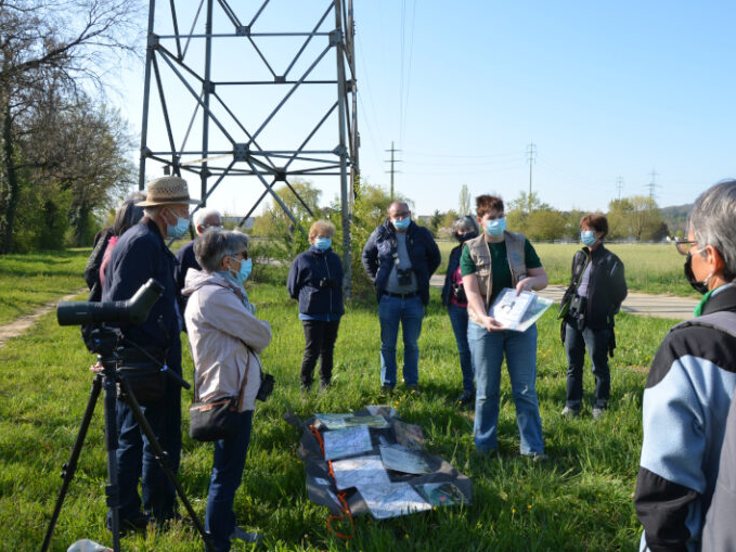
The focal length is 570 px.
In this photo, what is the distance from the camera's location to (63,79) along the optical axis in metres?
15.7

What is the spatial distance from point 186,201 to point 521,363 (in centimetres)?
254

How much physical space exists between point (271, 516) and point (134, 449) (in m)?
0.87

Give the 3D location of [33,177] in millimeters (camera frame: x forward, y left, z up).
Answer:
(32120, 18523, 5456)

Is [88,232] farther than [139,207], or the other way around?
[88,232]

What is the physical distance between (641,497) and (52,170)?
33.9 metres

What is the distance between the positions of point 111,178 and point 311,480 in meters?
43.6

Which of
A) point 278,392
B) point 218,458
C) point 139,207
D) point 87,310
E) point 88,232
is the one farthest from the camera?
point 88,232

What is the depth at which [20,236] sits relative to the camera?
31645 millimetres

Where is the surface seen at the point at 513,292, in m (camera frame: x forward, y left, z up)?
(4.07, -1.04, -0.12)

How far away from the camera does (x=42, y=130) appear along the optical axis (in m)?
22.5

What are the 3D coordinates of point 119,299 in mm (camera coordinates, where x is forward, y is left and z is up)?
(3000, 1286, -124)

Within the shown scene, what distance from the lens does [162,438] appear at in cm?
324

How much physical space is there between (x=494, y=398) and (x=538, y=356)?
333 centimetres

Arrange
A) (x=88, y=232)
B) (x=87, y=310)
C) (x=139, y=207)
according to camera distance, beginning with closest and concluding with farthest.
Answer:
1. (x=87, y=310)
2. (x=139, y=207)
3. (x=88, y=232)

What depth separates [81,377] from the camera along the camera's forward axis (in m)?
6.56

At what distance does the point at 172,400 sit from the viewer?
3.27 meters

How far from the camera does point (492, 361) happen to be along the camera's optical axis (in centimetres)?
413

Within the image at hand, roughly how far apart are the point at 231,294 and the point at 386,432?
198 centimetres

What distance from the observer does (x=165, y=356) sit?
3132 mm

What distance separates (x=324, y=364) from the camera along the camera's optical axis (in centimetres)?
580

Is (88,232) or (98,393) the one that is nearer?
(98,393)

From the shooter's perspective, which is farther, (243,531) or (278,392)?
(278,392)
